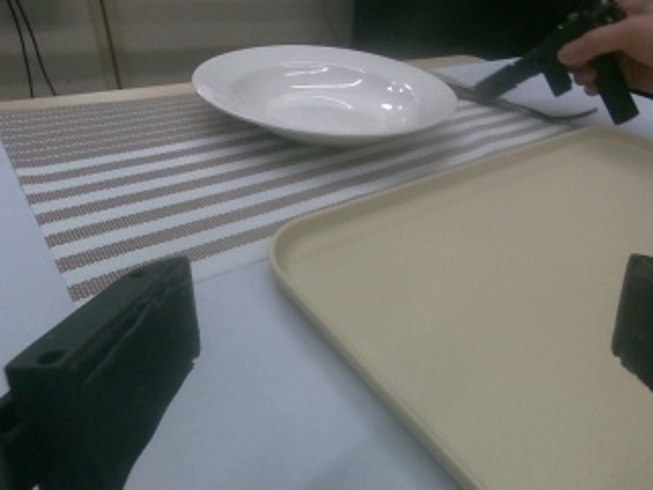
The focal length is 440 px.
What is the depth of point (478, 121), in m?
0.427
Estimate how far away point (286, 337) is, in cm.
19.2
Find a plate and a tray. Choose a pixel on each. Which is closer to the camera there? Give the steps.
Plate: at (331, 96), depth ≈ 41.6 cm
Tray: at (454, 276), depth ≈ 23.2 cm
Depths: 23.2 < 41.6
Answer: tray
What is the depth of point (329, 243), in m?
0.242
